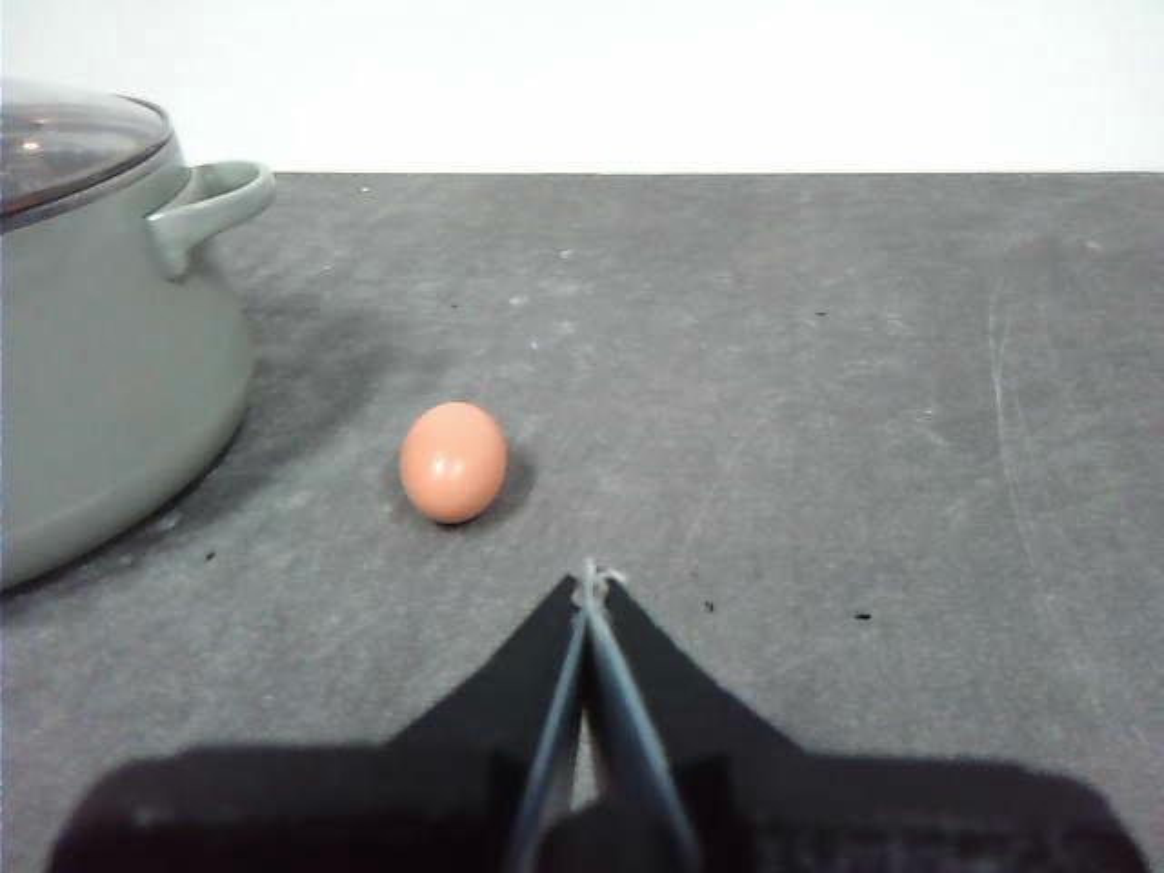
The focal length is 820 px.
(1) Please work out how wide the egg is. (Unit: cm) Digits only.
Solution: 4.3
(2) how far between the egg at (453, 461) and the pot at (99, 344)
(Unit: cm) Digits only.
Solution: 12.9
